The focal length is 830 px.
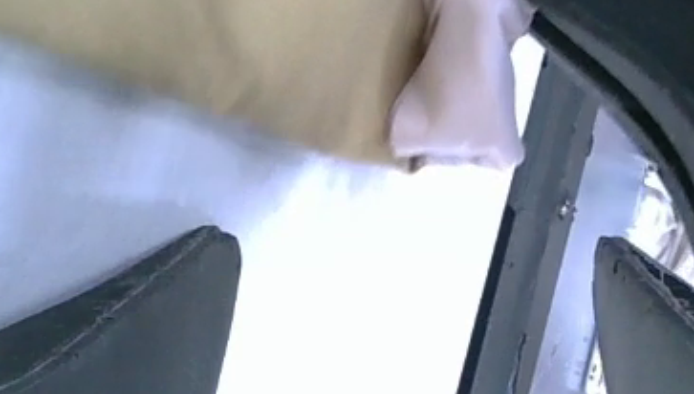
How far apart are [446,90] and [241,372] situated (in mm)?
76

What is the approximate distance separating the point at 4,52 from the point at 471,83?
0.111 m

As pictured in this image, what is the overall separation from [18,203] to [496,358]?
32.9cm

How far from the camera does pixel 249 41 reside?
0.134 m

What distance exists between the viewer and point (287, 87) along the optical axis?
150 mm

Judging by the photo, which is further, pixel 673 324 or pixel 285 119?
pixel 285 119

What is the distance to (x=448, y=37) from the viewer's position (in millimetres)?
191

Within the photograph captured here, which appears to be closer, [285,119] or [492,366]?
[285,119]

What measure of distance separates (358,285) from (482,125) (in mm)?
58

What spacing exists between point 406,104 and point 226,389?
7.5 cm

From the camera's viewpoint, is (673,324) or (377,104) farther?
(377,104)

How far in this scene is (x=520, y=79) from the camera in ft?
1.052

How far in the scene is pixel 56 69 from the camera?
4.34 inches

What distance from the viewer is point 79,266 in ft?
0.406

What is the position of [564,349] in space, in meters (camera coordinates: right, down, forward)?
(0.162, 0.112, 0.603)

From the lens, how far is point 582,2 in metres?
0.179

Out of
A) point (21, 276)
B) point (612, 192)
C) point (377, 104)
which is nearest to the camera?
point (21, 276)

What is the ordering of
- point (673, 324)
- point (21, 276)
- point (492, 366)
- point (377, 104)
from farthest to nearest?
point (492, 366) > point (377, 104) > point (21, 276) > point (673, 324)

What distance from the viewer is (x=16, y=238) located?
0.112 m

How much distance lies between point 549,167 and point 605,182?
20.2cm

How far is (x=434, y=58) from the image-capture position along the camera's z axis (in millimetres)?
192

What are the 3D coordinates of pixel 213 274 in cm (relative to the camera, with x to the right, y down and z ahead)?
(-2.1, 1.2, 14.0)

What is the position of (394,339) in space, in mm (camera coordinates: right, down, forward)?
(16, 44, 259)
